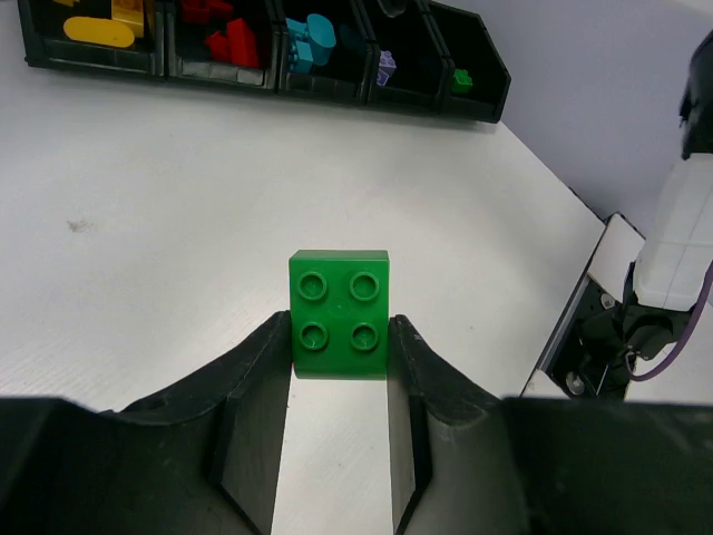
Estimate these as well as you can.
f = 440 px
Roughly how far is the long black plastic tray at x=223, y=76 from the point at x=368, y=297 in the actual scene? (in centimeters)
44.2

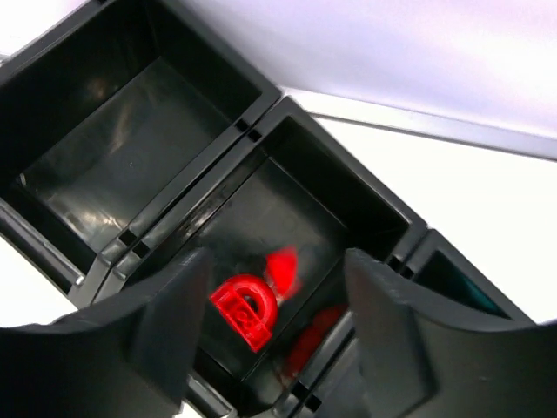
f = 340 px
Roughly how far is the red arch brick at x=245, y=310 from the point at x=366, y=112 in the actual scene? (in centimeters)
20.3

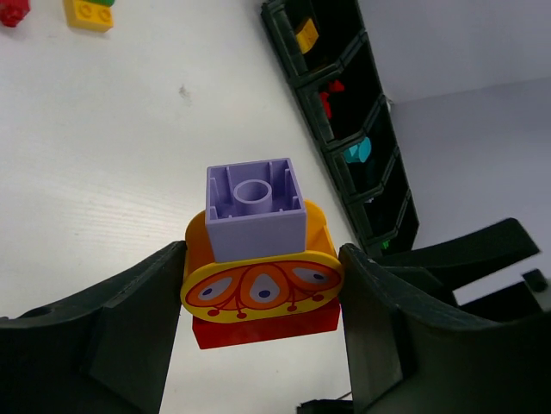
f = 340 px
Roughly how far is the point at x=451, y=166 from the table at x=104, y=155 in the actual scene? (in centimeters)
78.1

